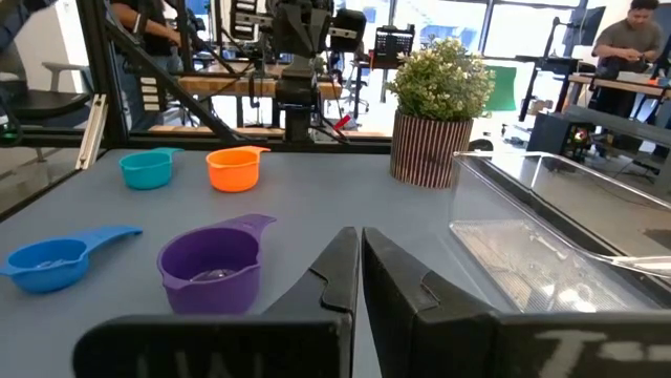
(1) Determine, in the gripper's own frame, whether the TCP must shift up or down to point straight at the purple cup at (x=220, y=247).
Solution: down
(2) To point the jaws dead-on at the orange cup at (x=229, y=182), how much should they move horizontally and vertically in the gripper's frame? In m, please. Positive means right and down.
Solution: [-0.162, 0.111]
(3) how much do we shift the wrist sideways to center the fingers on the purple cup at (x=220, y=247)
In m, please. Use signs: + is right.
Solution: -0.115
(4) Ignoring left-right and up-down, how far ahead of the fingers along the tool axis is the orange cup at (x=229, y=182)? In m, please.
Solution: 0.380
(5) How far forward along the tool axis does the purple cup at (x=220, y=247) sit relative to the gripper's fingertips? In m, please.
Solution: 0.186
